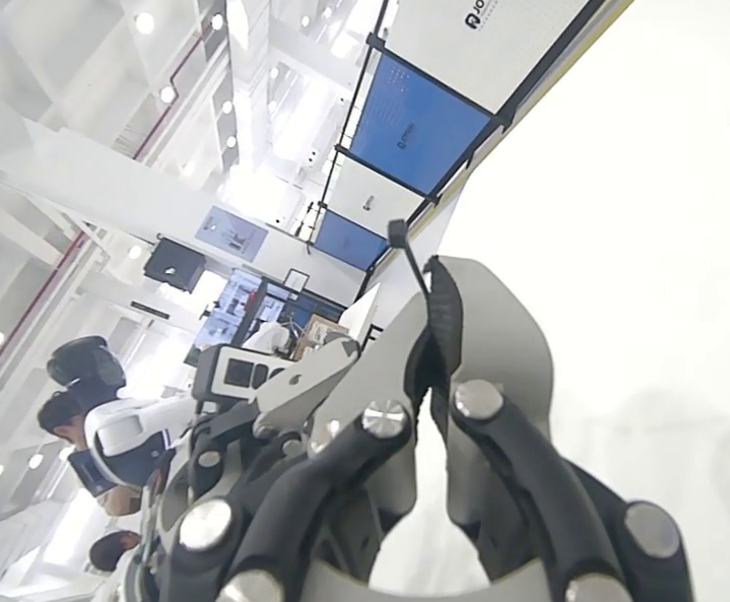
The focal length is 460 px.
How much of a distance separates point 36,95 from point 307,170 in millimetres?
2211

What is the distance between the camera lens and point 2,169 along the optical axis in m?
3.54

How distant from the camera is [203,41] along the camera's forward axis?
4889mm

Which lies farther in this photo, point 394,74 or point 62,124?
point 62,124

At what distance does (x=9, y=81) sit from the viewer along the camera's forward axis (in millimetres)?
3770

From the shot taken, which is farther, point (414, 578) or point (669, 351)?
point (414, 578)

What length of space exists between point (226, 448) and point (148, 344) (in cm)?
500.3

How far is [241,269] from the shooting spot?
3.71 meters

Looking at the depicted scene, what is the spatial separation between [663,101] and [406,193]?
2972mm

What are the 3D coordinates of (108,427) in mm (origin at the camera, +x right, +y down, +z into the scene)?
(-687, 354, 1478)

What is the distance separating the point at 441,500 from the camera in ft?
1.12

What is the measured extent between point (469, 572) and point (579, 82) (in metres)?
0.43

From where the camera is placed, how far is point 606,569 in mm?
56

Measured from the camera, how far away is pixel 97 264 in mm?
4752

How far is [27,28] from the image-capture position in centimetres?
367.4

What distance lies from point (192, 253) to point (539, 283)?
3.59 meters

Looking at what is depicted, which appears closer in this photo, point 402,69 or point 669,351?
point 669,351

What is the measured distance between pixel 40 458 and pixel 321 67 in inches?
188.78

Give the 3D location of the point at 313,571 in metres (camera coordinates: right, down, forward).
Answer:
(-0.006, 0.039, 0.069)

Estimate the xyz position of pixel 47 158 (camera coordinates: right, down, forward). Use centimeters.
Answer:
(-206.2, -97.4, 360.9)

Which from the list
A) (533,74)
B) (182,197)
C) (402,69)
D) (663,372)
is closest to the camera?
(663,372)

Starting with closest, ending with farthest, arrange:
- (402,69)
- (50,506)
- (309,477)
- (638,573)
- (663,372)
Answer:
1. (638,573)
2. (309,477)
3. (663,372)
4. (402,69)
5. (50,506)

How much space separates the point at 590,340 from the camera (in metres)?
0.24
